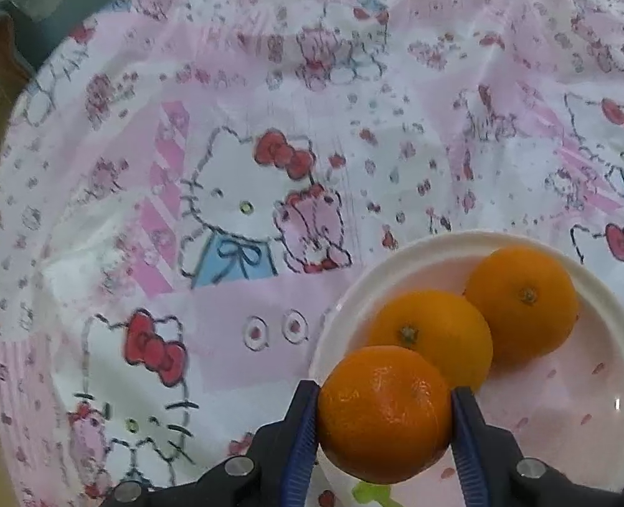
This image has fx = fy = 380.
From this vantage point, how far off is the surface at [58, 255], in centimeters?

About 23.8 centimeters.

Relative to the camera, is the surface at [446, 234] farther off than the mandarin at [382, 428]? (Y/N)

Y.

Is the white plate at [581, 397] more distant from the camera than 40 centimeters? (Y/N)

N.

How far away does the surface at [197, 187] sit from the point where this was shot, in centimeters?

About 26.1 centimeters.

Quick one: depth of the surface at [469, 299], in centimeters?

About 18.6 centimeters.

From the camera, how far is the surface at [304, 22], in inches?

About 12.9 inches.

